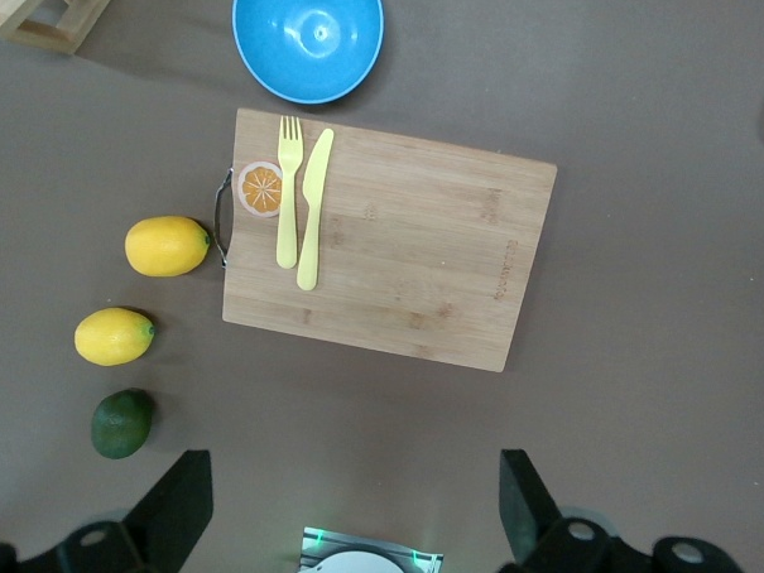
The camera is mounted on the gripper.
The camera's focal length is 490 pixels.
The gripper tips — how far from the blue bowl at pixel (308, 30)? -> About 17 inches from the blue bowl at pixel (308, 30).
The gripper tips — how far from the yellow fork at pixel (287, 194)? -> About 15 inches from the yellow fork at pixel (287, 194).
The gripper tips — how far from the wooden cutting board at pixel (397, 258)? -> About 15 inches from the wooden cutting board at pixel (397, 258).
